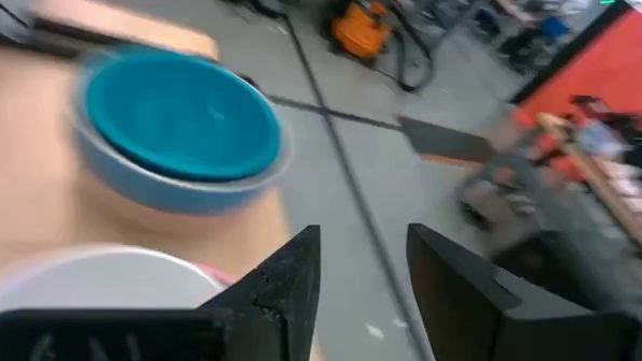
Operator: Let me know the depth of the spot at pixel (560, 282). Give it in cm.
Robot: 178.9 centimetres
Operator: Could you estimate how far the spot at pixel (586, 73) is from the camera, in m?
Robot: 3.852 metres
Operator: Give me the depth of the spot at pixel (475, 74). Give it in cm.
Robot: 480.9 centimetres
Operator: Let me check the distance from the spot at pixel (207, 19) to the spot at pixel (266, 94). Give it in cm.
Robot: 72.5 centimetres
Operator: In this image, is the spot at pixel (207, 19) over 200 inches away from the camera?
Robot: no
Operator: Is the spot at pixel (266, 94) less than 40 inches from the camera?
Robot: no
